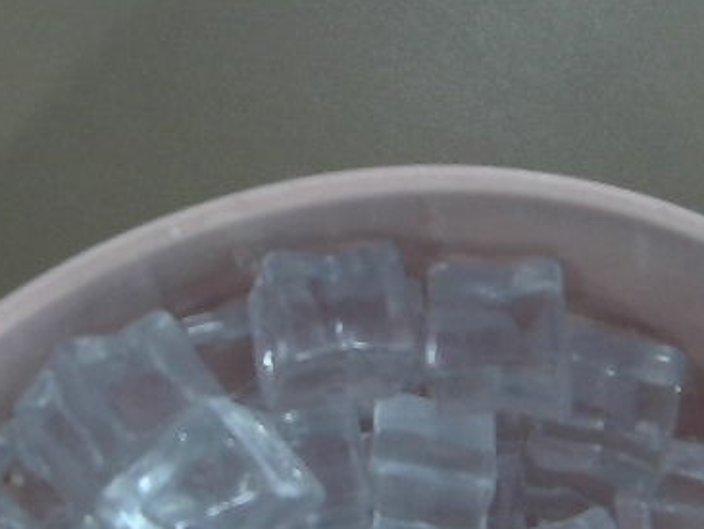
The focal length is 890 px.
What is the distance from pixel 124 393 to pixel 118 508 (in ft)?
0.060

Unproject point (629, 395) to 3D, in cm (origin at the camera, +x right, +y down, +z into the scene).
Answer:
(5.0, 2.3, 16.3)

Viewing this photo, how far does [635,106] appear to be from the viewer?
8.90 inches

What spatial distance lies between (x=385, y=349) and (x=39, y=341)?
0.057 meters

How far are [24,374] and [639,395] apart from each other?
0.345 feet

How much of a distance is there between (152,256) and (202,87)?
9.5 centimetres

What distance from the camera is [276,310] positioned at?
0.147 m

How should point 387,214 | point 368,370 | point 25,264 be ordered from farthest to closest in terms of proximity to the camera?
1. point 25,264
2. point 368,370
3. point 387,214

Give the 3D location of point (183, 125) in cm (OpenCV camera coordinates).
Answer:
(-4.0, -3.3, 21.1)

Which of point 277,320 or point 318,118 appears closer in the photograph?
point 277,320

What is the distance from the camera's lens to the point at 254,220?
0.126 metres

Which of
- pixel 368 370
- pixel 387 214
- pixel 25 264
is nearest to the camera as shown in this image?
pixel 387 214

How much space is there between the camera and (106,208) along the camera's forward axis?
20.9 centimetres

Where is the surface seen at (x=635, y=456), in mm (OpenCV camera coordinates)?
(52, 35, 166)

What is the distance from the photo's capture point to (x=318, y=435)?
155 mm

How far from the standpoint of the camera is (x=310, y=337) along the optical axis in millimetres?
150

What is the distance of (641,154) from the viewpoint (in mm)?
226

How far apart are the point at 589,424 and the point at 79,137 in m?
0.130

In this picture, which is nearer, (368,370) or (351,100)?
(368,370)

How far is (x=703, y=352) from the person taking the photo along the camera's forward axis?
0.504ft

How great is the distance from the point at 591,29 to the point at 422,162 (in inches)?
2.22

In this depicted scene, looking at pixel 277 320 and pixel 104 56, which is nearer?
pixel 277 320

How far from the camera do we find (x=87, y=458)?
0.142 m
